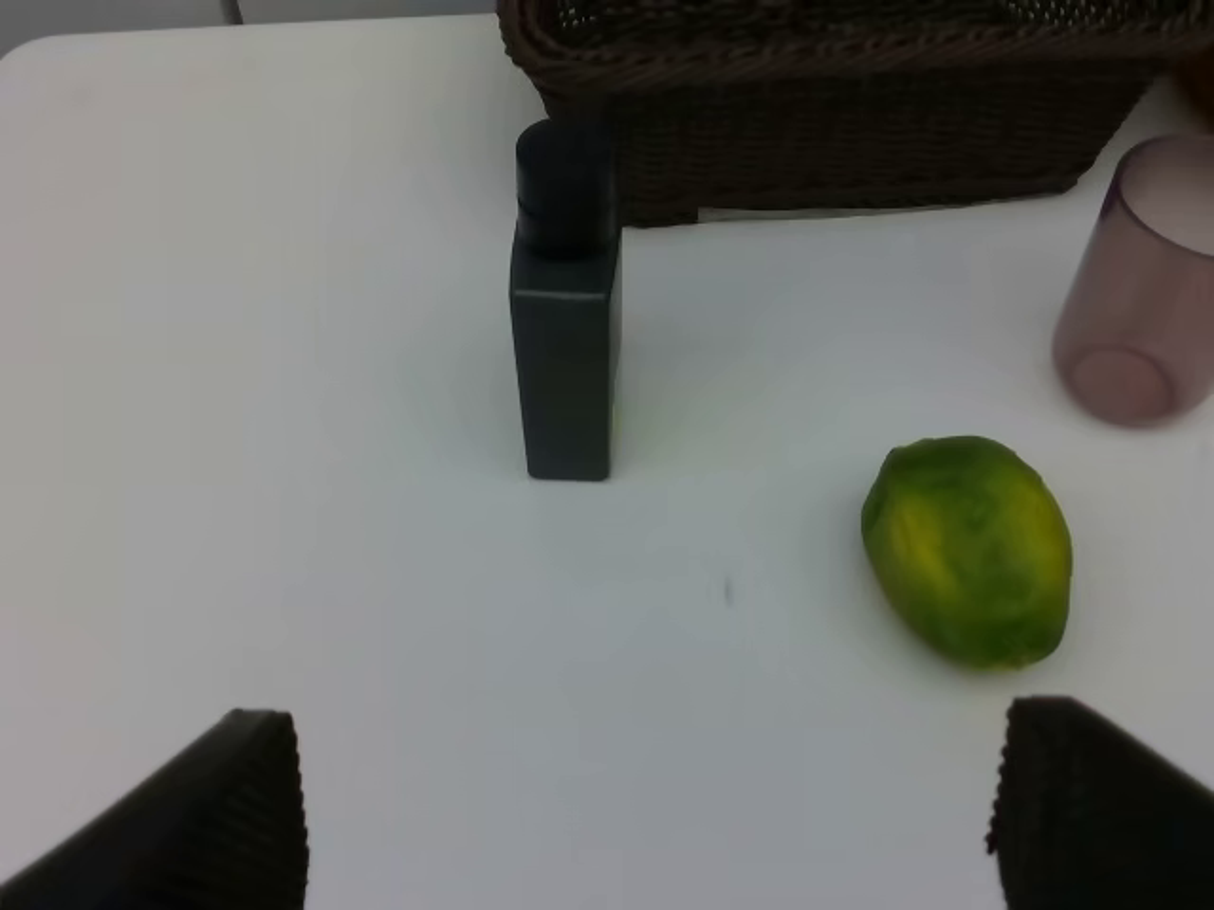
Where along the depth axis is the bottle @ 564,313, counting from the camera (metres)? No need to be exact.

0.37

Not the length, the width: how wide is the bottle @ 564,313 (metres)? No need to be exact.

0.03

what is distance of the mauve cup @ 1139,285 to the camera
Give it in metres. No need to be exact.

0.42

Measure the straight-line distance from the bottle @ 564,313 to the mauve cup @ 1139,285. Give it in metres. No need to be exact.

0.21

